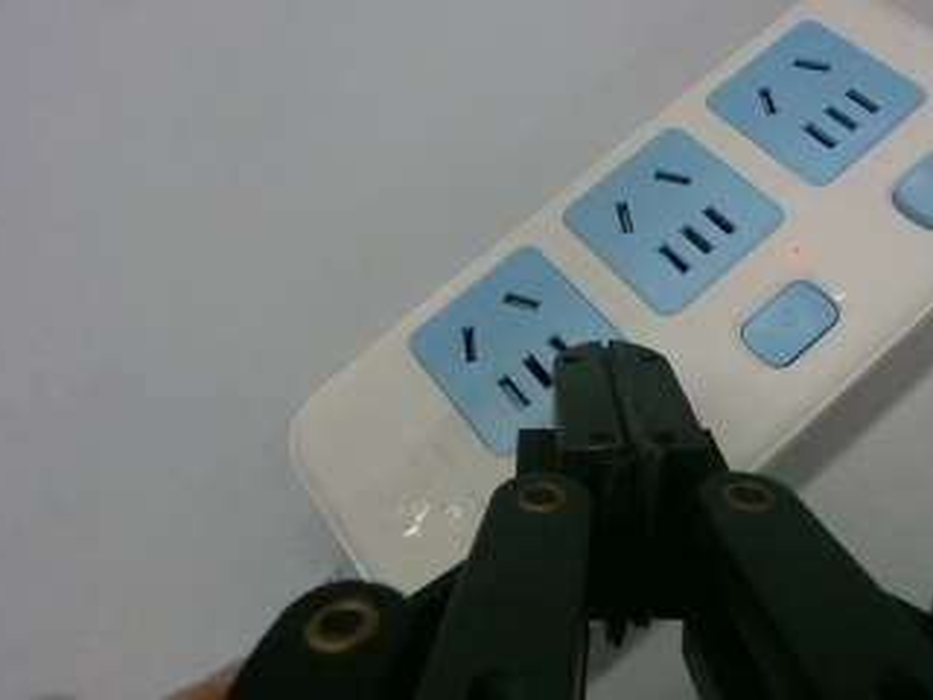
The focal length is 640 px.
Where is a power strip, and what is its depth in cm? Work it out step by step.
Location: (756, 246)
Edge pixels: (583, 175), (795, 439)
Size in pixels = sqrt((795 - 583)^2 + (439 - 175)^2) = 339 px
Real size: about 7.1 cm
Distance from the camera = focal length * real size / size in pixels = 640 * 7.1 / 339 = 13.4 cm
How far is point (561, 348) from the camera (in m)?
0.13
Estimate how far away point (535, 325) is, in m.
0.13
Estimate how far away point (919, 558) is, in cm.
13.0
